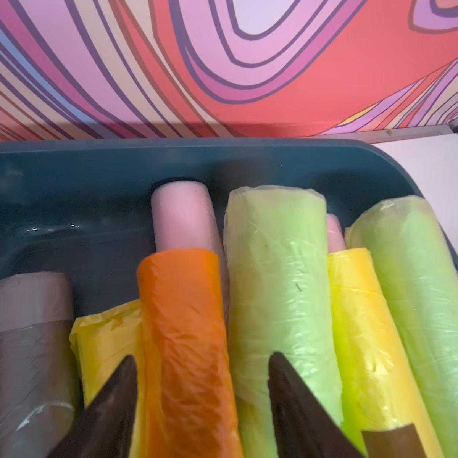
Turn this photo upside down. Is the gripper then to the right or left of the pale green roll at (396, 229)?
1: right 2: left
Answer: 1: right
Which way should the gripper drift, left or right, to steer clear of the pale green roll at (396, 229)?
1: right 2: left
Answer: 2: left
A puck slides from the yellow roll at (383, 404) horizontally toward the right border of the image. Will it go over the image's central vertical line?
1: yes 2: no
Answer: 2: no
